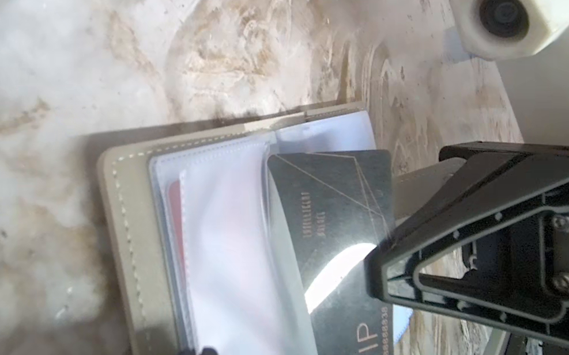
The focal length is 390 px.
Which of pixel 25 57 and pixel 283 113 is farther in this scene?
pixel 283 113

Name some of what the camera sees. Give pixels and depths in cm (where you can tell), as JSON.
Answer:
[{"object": "dark vip card", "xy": [339, 222], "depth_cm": 14.8}, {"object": "red card", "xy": [176, 222], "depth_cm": 10.1}, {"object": "clear pockets", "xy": [225, 239]}]

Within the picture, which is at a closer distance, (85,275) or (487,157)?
(85,275)

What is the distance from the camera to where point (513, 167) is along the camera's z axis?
173 millimetres

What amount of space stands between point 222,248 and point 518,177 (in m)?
0.117

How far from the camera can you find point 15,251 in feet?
0.240

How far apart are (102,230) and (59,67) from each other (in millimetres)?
39

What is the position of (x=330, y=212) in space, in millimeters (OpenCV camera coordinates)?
(14, 11, 146)

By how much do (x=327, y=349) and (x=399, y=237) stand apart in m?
0.048

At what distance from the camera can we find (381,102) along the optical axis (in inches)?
9.82

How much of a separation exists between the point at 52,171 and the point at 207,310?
0.177ft

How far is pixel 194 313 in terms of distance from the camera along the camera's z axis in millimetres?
104

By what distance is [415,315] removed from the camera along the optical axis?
0.796 ft

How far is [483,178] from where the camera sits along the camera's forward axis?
176 millimetres

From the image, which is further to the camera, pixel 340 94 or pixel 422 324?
pixel 422 324

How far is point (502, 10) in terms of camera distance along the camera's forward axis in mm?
165

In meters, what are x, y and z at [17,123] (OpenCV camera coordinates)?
(-0.059, -0.011, 0.076)

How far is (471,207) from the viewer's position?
0.164 meters
